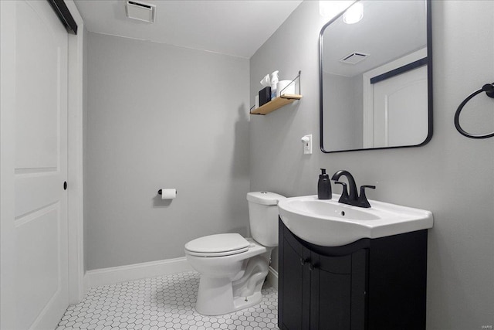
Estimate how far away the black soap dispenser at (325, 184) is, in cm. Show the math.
Endpoints: (324, 168), (324, 199)
True size: about 17.3 cm
Size in the image = 199 - 168 = 31 px
Focal length: about 230 px
Depth = focal length * true size / size in the image = 230 * 17.3 / 31 = 128.4 cm
